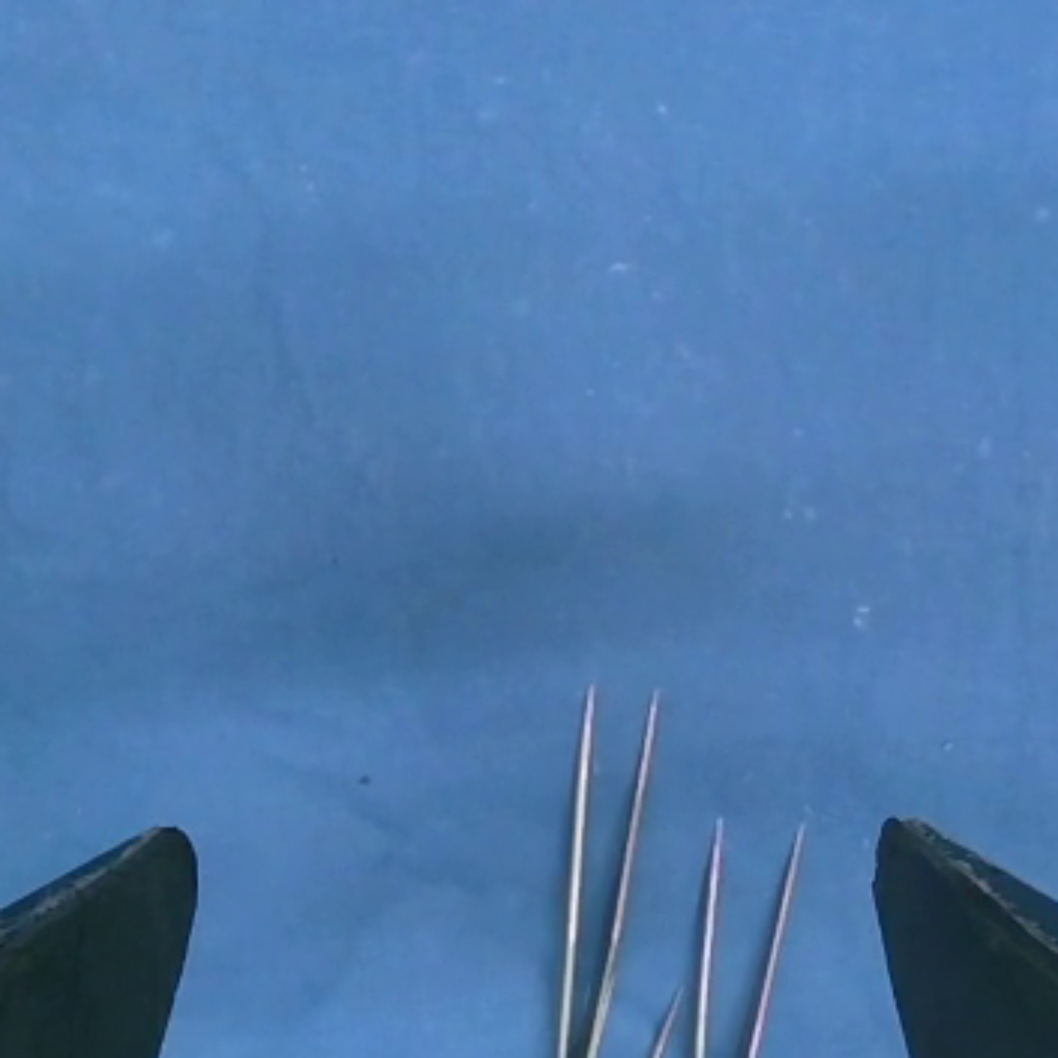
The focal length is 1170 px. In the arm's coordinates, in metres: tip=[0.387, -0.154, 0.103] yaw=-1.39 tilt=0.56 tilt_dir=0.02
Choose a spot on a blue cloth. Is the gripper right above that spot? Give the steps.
Blue cloth: at (220, 370)
Spot straight below the gripper: (512, 658)
Error right in the picture ≈ -0.049 m
Error up in the picture ≈ 0.053 m
Picture right, in the arm's axes = (cos(yaw), sin(yaw)) = (cos(-1.39), sin(-1.39)) = (0.180, -0.984)
Picture up, in the arm's axes = (-sin(yaw), cos(yaw)) = (0.984, 0.180)
Move = error right × picture right + error up × picture up = -0.049 × (0.180, -0.984) + 0.053 × (0.984, 0.180) = (0.043, 0.058) m
Goal = tip + move = (0.387, -0.154) + (0.043, 0.058) = (0.430, -0.096) m
Length of the move = √(0.043² + 0.058²) = 0.072 m
Lined up (within 0.02 m)? 0.072 ≥ 0.02, so no
